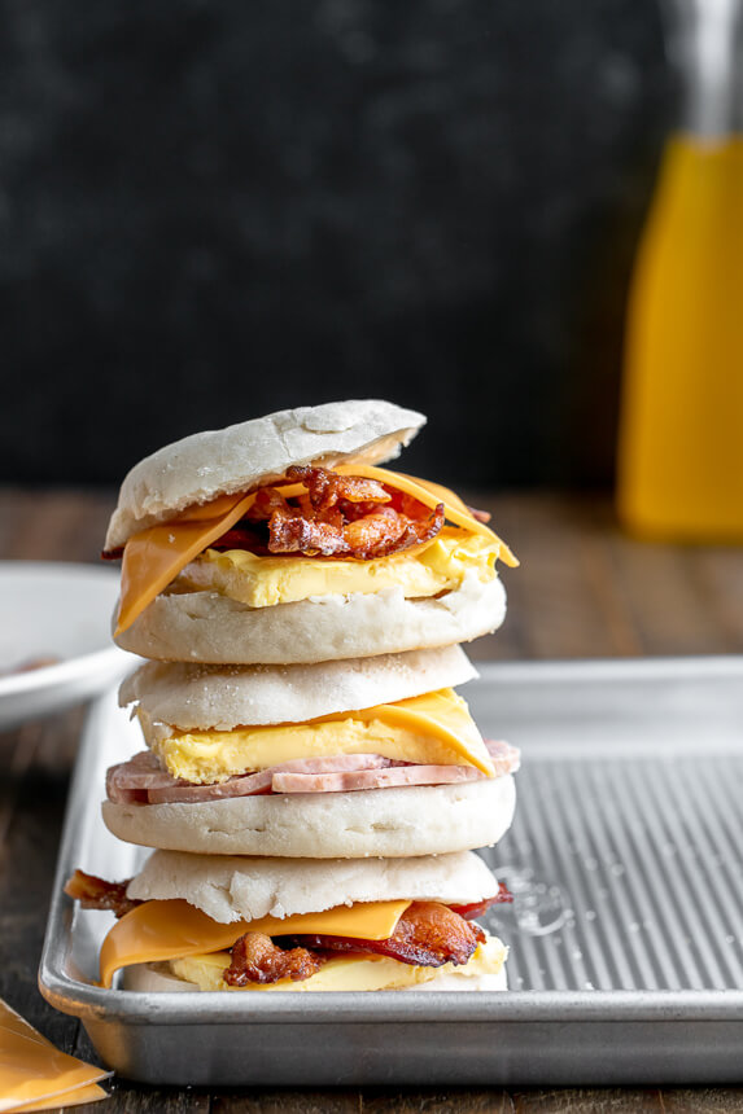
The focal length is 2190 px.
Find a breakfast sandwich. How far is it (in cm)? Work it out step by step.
Pixel: (300, 925)
Edge pixels: (66, 890), (502, 944)
Size in pixels = √((502 - 66)² + (944 - 890)²) = 439 px
Actual size ≈ 9.9 cm
Depth = focal length × actual size / size in pixels = 2190 × 9.9 / 439 = 49.4 cm
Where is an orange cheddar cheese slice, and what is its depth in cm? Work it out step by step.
Pixel: (214, 935)
Edge pixels: (103, 943), (403, 912)
Size in pixels = √((403 - 103)² + (943 - 912)²) = 302 px
Actual size ≈ 6.8 cm
Depth = focal length × actual size / size in pixels = 2190 × 6.8 / 302 = 49.3 cm
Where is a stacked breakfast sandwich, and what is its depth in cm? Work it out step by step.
Pixel: (301, 716)
Edge pixels: (296, 411), (311, 986)
Size in pixels = √((311 - 296)² + (986 - 411)²) = 575 px
Actual size ≈ 12.8 cm
Depth = focal length × actual size / size in pixels = 2190 × 12.8 / 575 = 48.8 cm
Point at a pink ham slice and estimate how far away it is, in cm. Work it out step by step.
Pixel: (293, 779)
Edge pixels: (106, 786), (515, 763)
Size in pixels = √((515 - 106)² + (786 - 763)²) = 410 px
Actual size ≈ 9.1 cm
Depth = focal length × actual size / size in pixels = 2190 × 9.1 / 410 = 48.6 cm
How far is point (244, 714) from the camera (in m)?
0.483
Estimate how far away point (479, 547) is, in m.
0.495
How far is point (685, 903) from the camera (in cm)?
57.4
